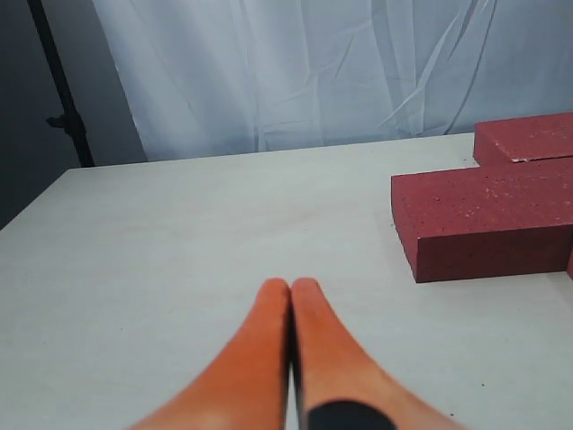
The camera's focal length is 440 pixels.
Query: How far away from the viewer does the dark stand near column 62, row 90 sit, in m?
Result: 0.681 m
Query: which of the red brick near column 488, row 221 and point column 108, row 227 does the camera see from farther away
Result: point column 108, row 227
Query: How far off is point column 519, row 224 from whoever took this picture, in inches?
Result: 15.0 in
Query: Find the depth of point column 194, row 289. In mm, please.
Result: 437 mm
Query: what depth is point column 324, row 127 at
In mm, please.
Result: 706 mm
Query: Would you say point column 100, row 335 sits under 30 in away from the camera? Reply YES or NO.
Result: YES
